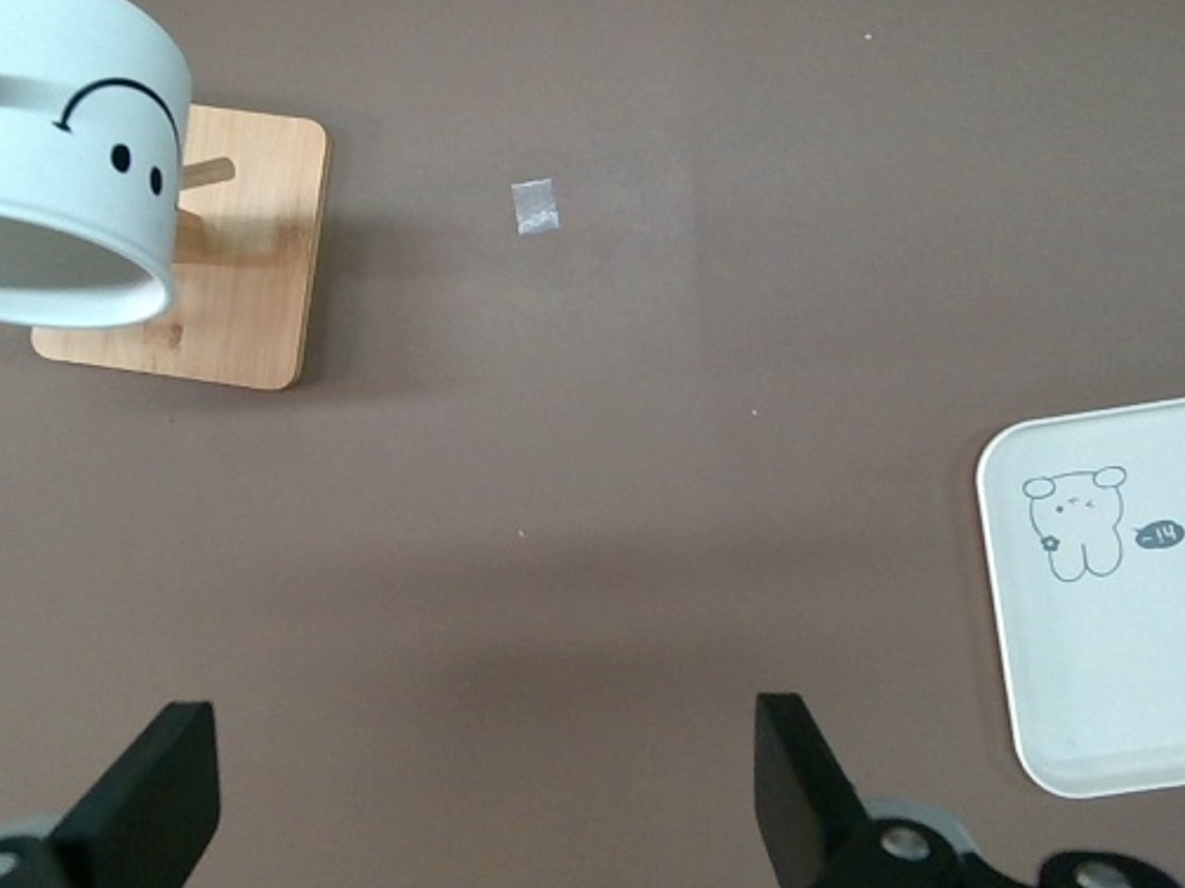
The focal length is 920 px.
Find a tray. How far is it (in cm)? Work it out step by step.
Location: (1136, 521)
Endpoints: (1132, 408), (1180, 782)
Size in the image = √((1180 - 1132)² + (782 - 408)²) = 377 px
Actual size ≈ 21.6 cm
Depth = focal length · actual size / size in the image = 920 · 21.6 / 377 = 52.7 cm
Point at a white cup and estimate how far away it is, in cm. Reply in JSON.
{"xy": [10, 168], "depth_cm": 25.3}
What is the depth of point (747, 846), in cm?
52.9
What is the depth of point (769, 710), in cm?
13.8
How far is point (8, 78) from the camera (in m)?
0.256
